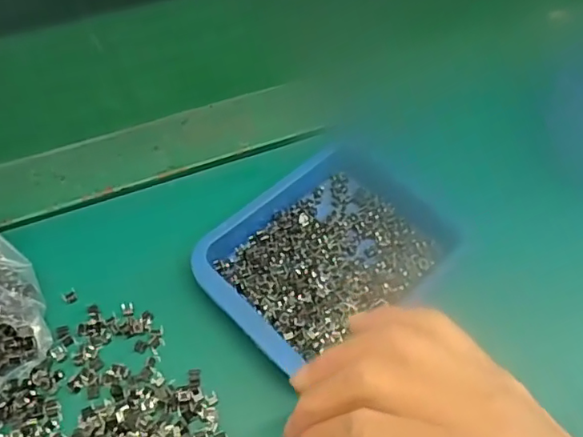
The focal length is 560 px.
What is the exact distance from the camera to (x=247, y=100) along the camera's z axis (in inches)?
16.83

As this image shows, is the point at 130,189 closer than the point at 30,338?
No

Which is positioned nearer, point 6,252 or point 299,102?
point 6,252

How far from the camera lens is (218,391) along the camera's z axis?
0.311m

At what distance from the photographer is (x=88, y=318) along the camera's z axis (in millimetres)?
326

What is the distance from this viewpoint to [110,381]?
30.8 cm

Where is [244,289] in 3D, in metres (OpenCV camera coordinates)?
(-0.029, 0.044, 0.342)

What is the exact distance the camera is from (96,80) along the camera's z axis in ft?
1.461

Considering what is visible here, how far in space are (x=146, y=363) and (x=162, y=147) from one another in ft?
0.522

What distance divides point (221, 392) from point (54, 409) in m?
0.091

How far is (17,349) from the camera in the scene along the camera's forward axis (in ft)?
0.996

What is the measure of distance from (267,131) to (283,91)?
0.130 ft

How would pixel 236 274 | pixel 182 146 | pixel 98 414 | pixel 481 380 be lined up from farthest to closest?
1. pixel 182 146
2. pixel 236 274
3. pixel 98 414
4. pixel 481 380

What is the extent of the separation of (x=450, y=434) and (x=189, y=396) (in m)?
0.165

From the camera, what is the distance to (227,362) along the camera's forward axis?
32.3 centimetres

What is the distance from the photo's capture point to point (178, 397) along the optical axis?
0.304 m

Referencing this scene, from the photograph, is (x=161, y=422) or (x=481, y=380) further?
(x=161, y=422)

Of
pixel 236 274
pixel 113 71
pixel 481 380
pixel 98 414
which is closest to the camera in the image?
pixel 481 380

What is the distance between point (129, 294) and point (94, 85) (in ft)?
0.639

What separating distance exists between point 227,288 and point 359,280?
8.5 centimetres

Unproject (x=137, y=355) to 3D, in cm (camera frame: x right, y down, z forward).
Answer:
(-8.9, 7.9, 31.8)

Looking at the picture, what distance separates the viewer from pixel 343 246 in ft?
1.203

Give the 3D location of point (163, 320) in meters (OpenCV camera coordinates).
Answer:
(-0.077, 0.062, 0.333)
